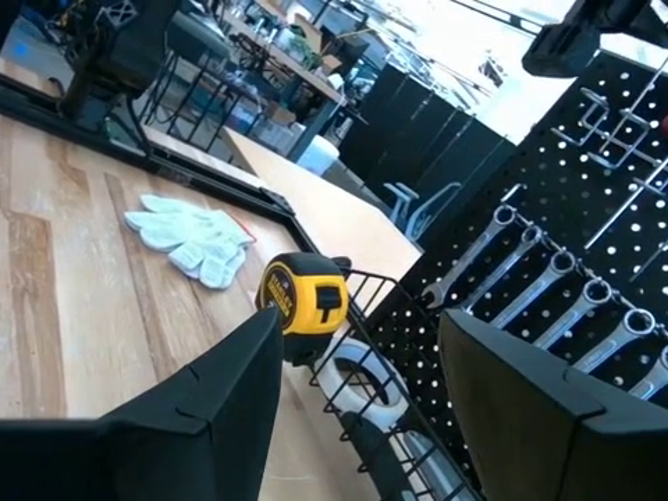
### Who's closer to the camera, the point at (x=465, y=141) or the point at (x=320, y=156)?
the point at (x=320, y=156)

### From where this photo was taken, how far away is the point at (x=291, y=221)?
0.82 metres

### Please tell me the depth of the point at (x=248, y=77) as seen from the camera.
3.07 metres

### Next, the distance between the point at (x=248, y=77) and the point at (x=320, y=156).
0.77 metres

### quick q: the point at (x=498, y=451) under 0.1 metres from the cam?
yes

